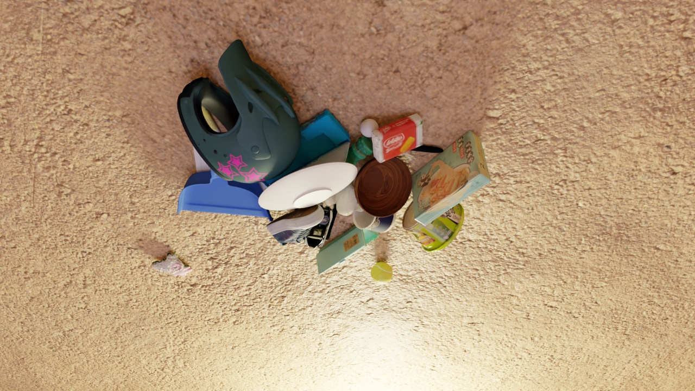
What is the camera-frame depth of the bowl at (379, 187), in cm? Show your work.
Edge pixels: (375, 159), (375, 216)
Real span across the line of sight ≈ 13.7 cm
Span in the image = 216 - 159 = 57 px
Focal length ≈ 500 px
Distance = focal length × real span / span in the image = 500 × 13.7 / 57 = 120.2 cm
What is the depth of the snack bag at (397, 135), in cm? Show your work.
Edge pixels: (373, 148), (422, 127)
Real span across the line of sight ≈ 11.8 cm
Span in the image = √((422 - 373)² + (148 - 127)²) = 53 px
Distance = focal length × real span / span in the image = 500 × 11.8 / 53 = 111.3 cm
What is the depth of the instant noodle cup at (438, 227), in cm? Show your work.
Edge pixels: (402, 223), (462, 223)
Real span across the line of sight ≈ 15.1 cm
Span in the image = 462 - 402 = 60 px
Distance = focal length × real span / span in the image = 500 × 15.1 / 60 = 125.8 cm
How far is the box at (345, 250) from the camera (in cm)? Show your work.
Edge pixels: (318, 272), (377, 234)
Real span across the line of sight ≈ 19.6 cm
Span in the image = √((377 - 318)² + (272 - 234)²) = 70 px
Distance = focal length × real span / span in the image = 500 × 19.6 / 70 = 140.0 cm
